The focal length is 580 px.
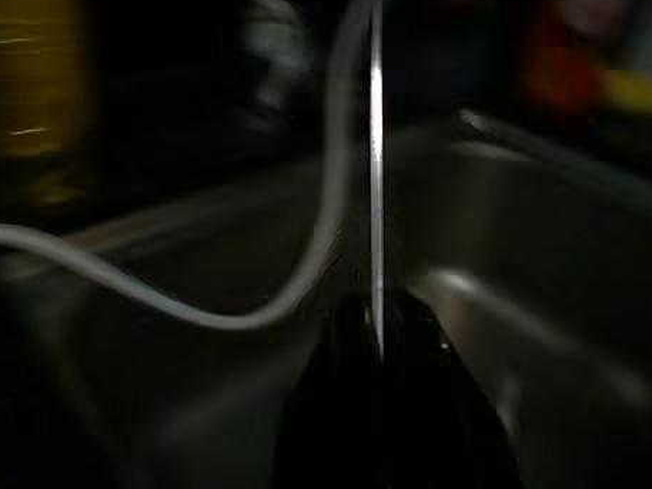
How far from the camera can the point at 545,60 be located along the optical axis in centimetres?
60.6

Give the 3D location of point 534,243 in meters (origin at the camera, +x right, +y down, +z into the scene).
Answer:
(0.223, -0.002, 0.617)

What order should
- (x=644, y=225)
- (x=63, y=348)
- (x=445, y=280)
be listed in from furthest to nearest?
(x=445, y=280) → (x=644, y=225) → (x=63, y=348)

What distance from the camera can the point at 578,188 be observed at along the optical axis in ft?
1.889

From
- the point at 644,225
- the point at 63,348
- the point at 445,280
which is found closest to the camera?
the point at 63,348

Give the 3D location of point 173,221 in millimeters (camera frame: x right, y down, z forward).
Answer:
(-113, -17, 424)

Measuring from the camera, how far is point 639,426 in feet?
1.811

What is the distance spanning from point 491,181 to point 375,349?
56.5 cm

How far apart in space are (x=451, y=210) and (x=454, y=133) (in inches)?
3.32

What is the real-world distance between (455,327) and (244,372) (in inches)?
9.85

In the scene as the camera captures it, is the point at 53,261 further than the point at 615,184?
No

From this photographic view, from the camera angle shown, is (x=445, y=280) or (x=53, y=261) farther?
(x=445, y=280)

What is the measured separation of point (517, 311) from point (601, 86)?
0.269 metres

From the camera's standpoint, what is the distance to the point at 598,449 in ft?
1.745

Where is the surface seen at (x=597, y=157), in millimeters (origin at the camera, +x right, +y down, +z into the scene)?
(274, -88, 580)

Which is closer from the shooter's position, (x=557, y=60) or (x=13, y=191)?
(x=13, y=191)

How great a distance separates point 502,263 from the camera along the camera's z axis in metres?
0.645

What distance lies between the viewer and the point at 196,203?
0.437m

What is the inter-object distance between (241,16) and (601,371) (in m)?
0.490

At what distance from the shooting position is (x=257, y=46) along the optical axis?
46.0 centimetres

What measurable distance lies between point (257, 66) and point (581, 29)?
0.350m

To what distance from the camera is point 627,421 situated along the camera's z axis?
1.824 feet

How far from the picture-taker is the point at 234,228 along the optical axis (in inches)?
18.03
